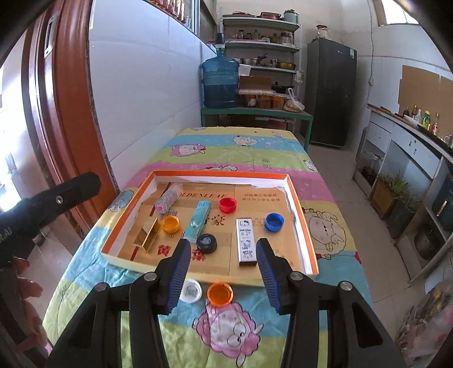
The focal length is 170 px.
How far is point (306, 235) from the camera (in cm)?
23.5
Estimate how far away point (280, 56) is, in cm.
171.5
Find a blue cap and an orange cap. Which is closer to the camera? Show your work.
Blue cap: pixel (274, 220), depth ≈ 28.4 cm
Orange cap: pixel (219, 291), depth ≈ 19.3 cm
Comparison: 19.3 < 28.4
Closer: orange cap
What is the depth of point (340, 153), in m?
1.862
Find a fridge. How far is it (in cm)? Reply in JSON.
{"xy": [334, 92], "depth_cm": 154.7}
